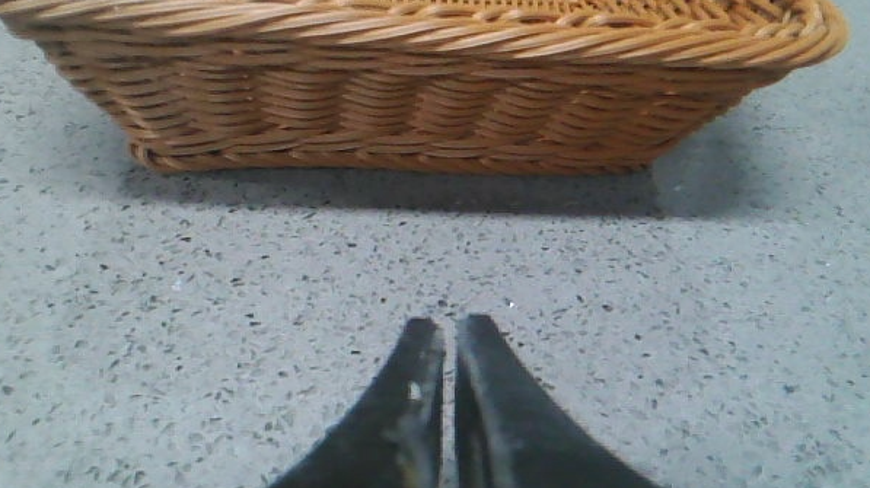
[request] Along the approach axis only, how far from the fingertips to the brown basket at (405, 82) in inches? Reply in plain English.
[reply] The along-axis distance from the fingertips to the brown basket works out to 3.6 inches.
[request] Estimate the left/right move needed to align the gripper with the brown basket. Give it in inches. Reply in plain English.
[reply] The off-center distance of the brown basket from the gripper centerline is 0.4 inches left.
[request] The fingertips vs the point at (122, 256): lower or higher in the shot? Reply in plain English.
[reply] In the shot, the fingertips appear lower than the point at (122, 256).
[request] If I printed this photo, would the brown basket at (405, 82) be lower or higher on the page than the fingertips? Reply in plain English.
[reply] The brown basket at (405, 82) is higher in the photo.
